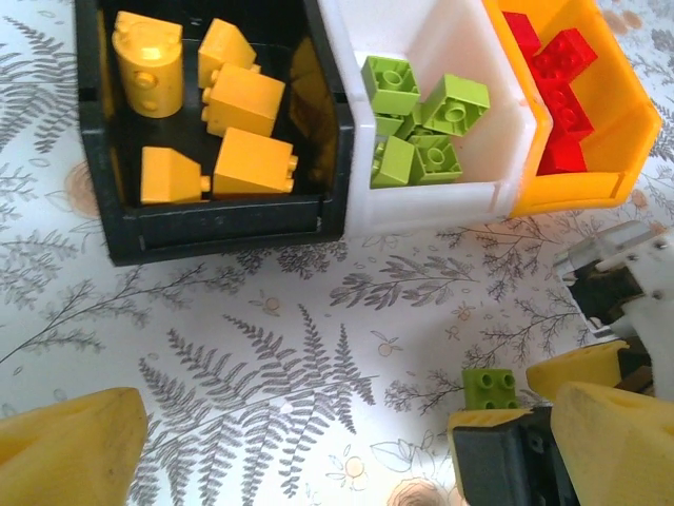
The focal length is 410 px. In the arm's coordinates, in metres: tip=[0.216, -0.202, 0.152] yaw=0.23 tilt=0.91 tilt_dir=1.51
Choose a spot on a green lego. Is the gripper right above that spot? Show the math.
Green lego: pixel (490, 387)
Going straight down, the gripper lands at: (259, 419)
Offset right in the picture ≈ 0.135 m
Offset up in the picture ≈ 0.017 m
Picture right, in the arm's axes = (cos(yaw), sin(yaw)) = (cos(0.23), sin(0.23)) = (0.974, 0.228)
Picture up, in the arm's axes = (-sin(yaw), cos(yaw)) = (-0.228, 0.974)
Move = offset right × picture right + offset up × picture up = 0.135 × (0.974, 0.228) + 0.017 × (-0.228, 0.974) = (0.128, 0.047) m
Target = tip + move = (0.216, -0.202) + (0.128, 0.047) = (0.344, -0.155) m
Distance to move = √(0.128² + 0.047²) = 0.136 m
Lined up (within 0.02 m)? 0.136 ≥ 0.02, so no
